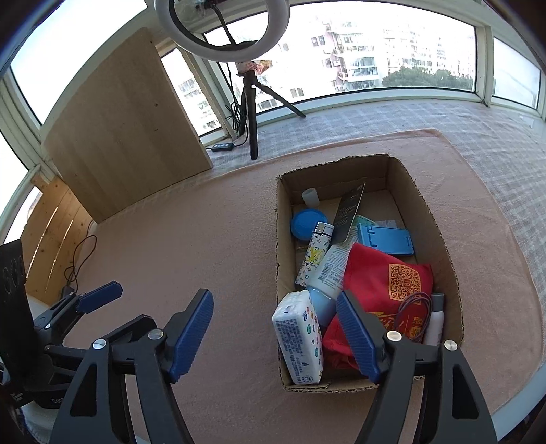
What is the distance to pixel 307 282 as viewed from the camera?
8.78 inches

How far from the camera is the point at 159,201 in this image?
0.488 m

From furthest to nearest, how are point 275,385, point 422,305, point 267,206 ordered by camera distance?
point 267,206 → point 275,385 → point 422,305

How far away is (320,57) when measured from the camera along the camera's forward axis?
422 mm

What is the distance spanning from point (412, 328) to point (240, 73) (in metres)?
0.490

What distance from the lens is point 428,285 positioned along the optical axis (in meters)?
0.158

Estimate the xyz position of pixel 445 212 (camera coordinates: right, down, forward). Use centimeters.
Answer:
(25.3, -2.0, 23.3)

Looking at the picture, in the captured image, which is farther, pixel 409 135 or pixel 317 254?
pixel 409 135

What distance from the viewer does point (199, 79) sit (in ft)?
1.316

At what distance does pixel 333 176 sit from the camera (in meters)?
0.281

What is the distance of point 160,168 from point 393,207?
515mm

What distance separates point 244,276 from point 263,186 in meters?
0.170

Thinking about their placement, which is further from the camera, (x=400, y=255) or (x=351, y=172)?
(x=351, y=172)

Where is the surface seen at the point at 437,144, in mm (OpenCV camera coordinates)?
(331, -164, 310)

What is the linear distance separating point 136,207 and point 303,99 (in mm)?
565

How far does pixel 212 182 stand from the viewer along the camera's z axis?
44.0 centimetres

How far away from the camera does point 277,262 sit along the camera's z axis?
20.8cm

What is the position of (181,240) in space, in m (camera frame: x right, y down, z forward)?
(-0.172, 0.032, 0.369)

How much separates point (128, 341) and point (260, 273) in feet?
0.641

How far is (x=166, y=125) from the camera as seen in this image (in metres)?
0.402

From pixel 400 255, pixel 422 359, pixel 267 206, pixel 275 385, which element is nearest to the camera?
pixel 422 359

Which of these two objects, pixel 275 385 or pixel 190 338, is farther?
pixel 275 385

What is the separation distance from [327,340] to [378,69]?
0.648 m
